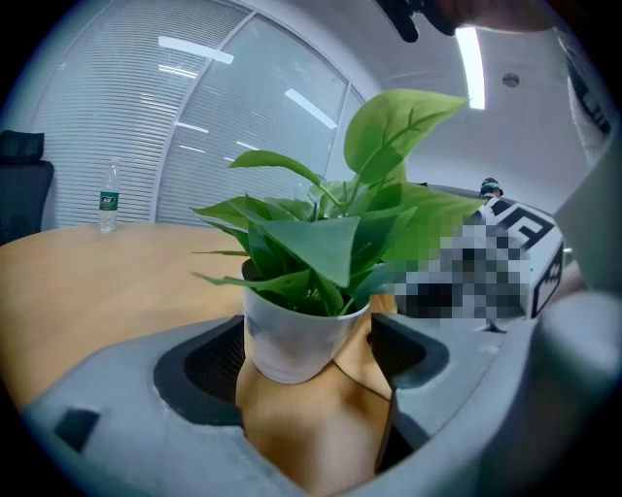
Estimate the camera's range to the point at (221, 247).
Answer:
About 41.4 cm.
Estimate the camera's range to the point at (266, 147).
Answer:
About 80.5 cm.
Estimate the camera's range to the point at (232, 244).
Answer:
About 47.8 cm.
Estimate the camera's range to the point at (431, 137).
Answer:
About 206.3 cm.
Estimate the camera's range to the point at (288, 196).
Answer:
About 101.5 cm.
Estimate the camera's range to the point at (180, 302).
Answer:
About 15.7 cm.
